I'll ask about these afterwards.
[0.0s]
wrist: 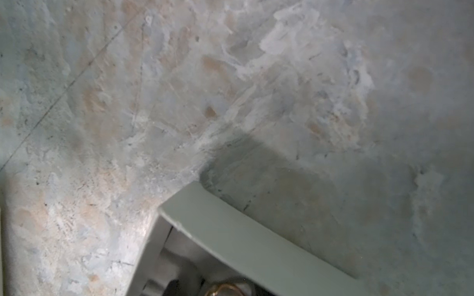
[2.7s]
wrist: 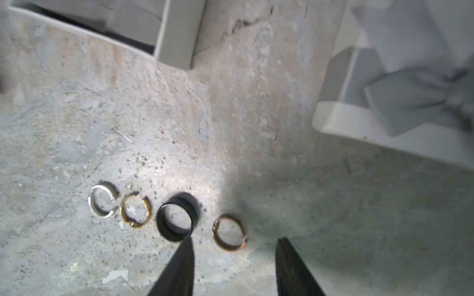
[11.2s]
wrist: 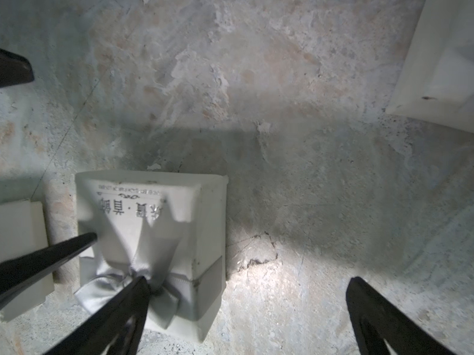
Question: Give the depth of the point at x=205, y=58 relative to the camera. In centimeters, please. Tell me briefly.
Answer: The point at x=205, y=58 sits about 13.5cm away.

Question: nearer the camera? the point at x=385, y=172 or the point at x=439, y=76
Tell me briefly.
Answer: That would be the point at x=439, y=76.

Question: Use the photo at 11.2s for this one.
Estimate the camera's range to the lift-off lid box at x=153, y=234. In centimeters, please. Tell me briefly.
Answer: It's about 10.4cm away.

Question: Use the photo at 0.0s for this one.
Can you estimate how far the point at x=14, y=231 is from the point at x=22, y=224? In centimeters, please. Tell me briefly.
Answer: It comes to 0.8cm.

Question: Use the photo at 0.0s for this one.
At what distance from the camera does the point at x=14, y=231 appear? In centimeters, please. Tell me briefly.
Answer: Close to 12.6cm.

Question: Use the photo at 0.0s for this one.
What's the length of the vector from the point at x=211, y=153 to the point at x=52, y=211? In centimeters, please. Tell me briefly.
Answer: About 8.7cm, straight-line.

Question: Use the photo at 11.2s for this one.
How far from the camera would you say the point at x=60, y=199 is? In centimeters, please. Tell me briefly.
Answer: Looks like 17.0cm.

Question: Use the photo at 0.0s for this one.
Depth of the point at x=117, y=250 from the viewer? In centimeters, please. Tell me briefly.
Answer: Somewhere near 11.8cm.

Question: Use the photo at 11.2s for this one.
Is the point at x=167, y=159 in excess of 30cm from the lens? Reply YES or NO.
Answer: NO

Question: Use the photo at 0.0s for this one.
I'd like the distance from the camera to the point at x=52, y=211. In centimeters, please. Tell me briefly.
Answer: Roughly 12.1cm.

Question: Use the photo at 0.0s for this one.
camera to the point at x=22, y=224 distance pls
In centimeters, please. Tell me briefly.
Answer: 12.5cm, roughly.

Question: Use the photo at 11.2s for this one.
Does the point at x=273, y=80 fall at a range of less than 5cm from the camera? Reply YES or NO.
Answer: NO

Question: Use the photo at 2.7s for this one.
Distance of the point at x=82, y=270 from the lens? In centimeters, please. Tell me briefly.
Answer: Approximately 15.0cm.

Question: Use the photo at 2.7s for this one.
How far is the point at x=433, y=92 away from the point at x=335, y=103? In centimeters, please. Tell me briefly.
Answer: I get 3.2cm.

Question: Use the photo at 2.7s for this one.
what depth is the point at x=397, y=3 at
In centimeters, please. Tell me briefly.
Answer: About 7.3cm from the camera.

